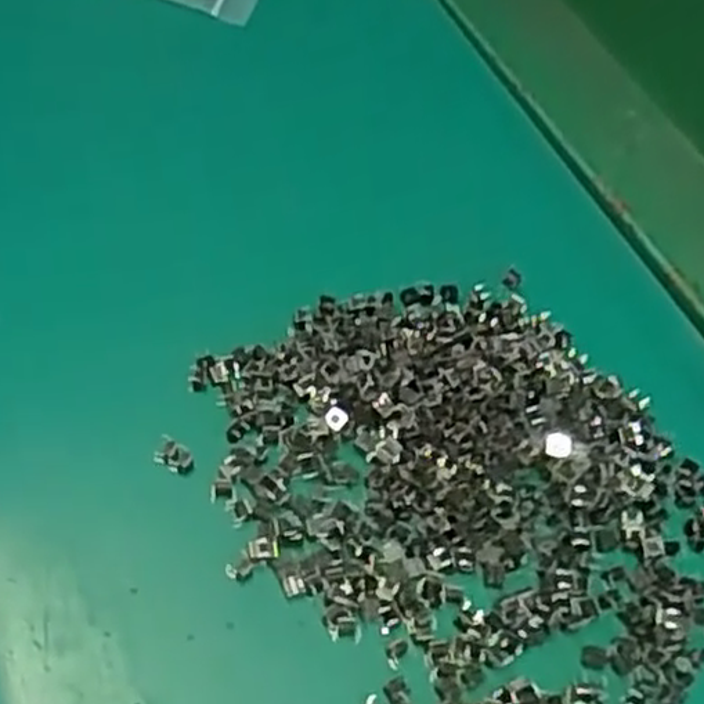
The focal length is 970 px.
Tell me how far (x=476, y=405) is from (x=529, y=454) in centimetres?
2.4

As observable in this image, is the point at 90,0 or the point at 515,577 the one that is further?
the point at 90,0

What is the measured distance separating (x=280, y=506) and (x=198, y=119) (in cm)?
29.7

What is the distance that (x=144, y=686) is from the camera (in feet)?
0.910

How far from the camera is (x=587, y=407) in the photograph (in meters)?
0.356

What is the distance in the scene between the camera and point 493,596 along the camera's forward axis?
1.029 ft

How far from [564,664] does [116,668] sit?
0.138 meters

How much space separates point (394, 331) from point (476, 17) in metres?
0.188

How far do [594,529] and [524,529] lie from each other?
0.023 m

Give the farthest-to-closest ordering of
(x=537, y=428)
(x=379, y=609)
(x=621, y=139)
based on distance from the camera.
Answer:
(x=621, y=139), (x=537, y=428), (x=379, y=609)

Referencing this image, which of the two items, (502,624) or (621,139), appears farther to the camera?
(621,139)

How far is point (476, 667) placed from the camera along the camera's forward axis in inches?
11.67

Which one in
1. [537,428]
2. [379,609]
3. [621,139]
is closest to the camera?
[379,609]

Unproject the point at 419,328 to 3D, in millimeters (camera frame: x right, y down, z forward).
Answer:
(23, -7, 366)

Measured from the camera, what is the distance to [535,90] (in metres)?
0.470

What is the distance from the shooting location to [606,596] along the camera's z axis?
32.0 centimetres

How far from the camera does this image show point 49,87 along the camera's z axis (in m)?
0.527

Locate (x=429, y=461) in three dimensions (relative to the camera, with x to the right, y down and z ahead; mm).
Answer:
(25, 38, 335)

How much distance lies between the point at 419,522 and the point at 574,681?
0.220ft

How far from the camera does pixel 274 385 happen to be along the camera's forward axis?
1.122ft

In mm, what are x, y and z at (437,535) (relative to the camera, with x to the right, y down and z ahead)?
(27, 61, 320)

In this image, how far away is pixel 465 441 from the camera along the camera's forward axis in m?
0.340
